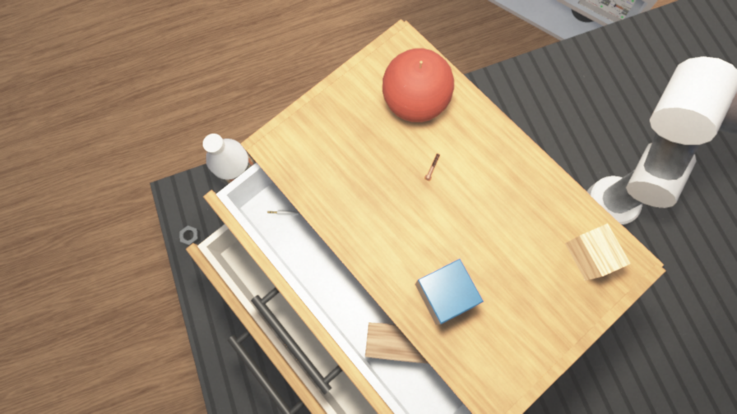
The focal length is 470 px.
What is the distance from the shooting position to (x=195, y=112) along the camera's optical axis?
1.705m

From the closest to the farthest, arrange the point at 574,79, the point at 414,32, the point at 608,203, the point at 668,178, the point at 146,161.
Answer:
the point at 414,32 < the point at 668,178 < the point at 608,203 < the point at 574,79 < the point at 146,161

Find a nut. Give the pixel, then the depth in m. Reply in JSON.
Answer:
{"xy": [185, 233], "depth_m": 0.879}

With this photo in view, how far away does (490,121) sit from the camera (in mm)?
536

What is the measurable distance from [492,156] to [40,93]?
6.102ft

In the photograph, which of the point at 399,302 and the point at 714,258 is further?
the point at 714,258

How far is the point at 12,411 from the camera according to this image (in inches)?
57.31

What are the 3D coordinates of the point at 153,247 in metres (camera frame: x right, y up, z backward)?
(-0.722, -0.137, -1.578)

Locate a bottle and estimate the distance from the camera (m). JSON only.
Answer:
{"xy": [226, 158], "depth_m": 0.748}

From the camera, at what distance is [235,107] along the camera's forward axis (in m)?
1.706

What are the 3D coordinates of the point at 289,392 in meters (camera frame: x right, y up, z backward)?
(-0.136, -0.319, -0.809)

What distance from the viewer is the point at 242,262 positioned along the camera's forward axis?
0.678 m

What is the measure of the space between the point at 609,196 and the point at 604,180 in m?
0.048

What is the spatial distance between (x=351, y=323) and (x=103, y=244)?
1345mm

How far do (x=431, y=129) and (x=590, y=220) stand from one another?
0.198 m

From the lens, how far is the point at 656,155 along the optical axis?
64.4 centimetres

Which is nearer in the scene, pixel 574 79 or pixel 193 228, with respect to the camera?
pixel 193 228

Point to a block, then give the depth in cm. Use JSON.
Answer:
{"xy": [448, 292], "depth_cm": 44.2}

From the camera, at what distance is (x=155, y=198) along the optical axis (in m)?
0.909

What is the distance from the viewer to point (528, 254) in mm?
495
